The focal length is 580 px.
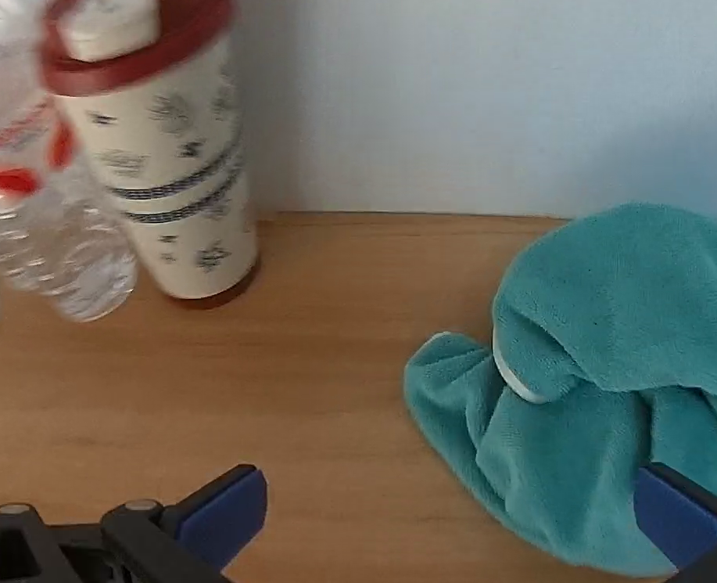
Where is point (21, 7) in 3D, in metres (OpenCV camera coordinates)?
(-0.186, -0.150, 0.244)

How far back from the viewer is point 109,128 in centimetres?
21.4

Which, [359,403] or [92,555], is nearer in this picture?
[92,555]

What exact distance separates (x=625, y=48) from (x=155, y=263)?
0.877 ft

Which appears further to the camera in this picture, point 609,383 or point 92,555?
point 609,383

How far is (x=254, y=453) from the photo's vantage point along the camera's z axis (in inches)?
10.88

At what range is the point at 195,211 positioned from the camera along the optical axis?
0.879 feet

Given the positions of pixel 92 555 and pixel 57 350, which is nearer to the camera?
pixel 92 555

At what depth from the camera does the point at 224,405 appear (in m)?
0.293

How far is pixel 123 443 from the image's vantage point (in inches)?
11.16

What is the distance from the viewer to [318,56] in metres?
0.280

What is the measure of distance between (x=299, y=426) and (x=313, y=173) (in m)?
0.149

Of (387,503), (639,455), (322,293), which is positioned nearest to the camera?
(639,455)

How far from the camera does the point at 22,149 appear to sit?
0.764 ft

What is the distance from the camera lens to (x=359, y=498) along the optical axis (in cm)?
25.9

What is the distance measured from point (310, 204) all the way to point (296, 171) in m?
0.026

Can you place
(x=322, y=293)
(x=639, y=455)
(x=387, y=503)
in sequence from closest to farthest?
(x=639, y=455) < (x=387, y=503) < (x=322, y=293)

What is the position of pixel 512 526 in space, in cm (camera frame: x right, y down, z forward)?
(6.6, 10.4, 23.5)

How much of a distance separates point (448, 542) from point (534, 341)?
99mm

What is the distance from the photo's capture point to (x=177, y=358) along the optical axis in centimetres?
31.2

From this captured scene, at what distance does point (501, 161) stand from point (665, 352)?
16.3cm

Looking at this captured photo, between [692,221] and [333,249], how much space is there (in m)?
0.203

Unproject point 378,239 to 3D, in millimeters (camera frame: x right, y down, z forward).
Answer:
(12, -31, 349)
